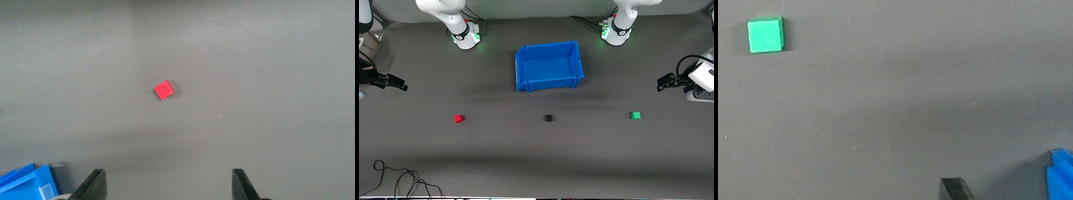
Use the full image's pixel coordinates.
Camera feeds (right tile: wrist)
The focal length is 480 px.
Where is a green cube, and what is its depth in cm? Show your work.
Location: (765, 36)
Edge pixels: (747, 37), (783, 34)
Size in the image = sqrt((783 - 747)^2 + (37 - 34)^2) = 36 px
True size: about 4.1 cm
Distance from the camera = focal length * true size / size in the image = 480 * 4.1 / 36 = 54.7 cm
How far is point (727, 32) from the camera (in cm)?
57.5
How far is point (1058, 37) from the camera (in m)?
0.572
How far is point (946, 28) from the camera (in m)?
0.571
